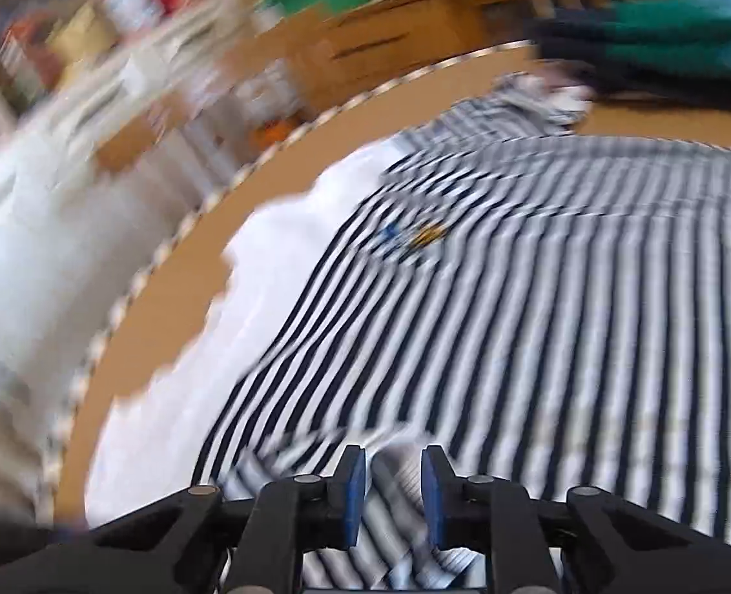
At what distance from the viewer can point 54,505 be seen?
0.857 feet

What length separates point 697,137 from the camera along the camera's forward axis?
0.930 ft

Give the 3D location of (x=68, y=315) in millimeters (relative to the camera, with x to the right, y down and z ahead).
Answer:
(-657, 20, 925)

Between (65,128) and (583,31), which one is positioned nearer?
(583,31)

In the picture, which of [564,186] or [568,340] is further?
[564,186]

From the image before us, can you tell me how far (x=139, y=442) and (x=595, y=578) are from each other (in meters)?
0.266

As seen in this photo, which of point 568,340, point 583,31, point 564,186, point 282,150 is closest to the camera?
point 568,340

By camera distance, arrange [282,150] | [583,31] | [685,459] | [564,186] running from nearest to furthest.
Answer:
[685,459]
[564,186]
[583,31]
[282,150]

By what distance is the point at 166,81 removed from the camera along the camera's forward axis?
122.3 centimetres

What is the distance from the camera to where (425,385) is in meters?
0.198

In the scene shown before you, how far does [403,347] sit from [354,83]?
97.9 centimetres

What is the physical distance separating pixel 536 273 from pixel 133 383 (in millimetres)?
269

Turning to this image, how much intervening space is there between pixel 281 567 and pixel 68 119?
48.74 inches

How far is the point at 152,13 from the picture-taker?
47.77 inches

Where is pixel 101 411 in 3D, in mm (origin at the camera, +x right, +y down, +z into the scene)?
(-193, 76, 306)

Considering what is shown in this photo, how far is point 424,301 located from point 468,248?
0.133 ft

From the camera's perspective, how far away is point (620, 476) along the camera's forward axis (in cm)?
13.5

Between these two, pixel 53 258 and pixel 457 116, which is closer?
pixel 457 116

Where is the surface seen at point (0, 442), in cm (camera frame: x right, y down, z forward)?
(-74.9, 26.0, 73.9)

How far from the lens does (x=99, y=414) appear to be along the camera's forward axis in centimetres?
30.5

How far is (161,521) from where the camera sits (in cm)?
7.6

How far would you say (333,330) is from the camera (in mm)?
251

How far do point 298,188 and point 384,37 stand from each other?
0.693 metres
